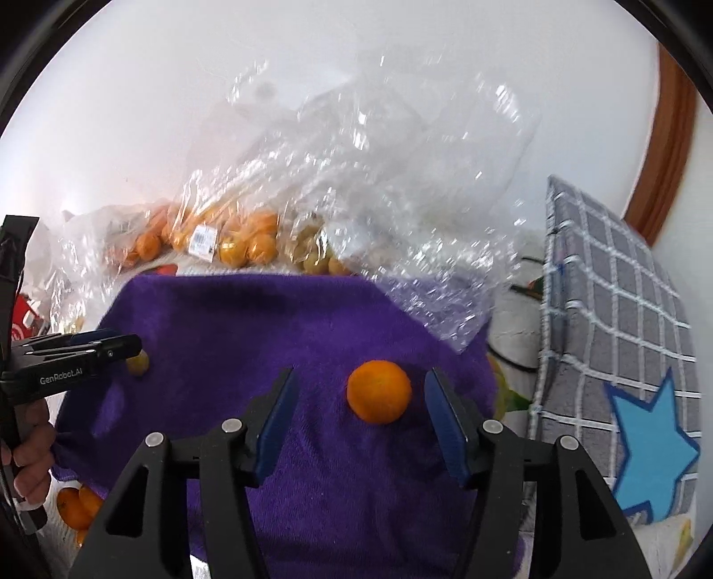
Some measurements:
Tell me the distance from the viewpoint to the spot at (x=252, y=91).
23.9 cm, roughly.

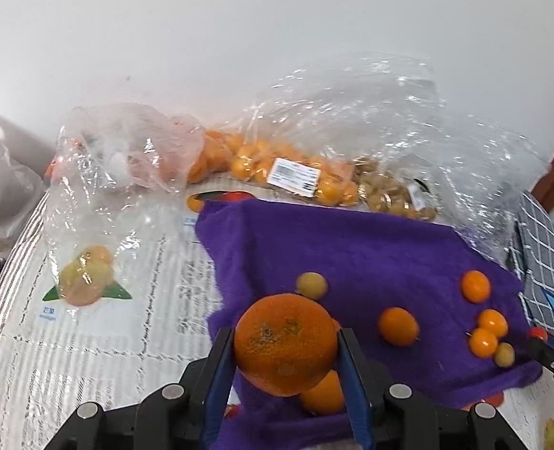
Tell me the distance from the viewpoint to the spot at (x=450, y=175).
35.0 cm, roughly.

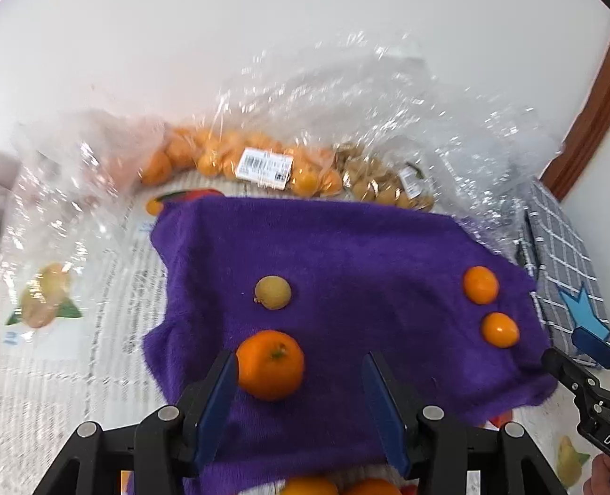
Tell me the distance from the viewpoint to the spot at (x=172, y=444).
5.8 cm, roughly.

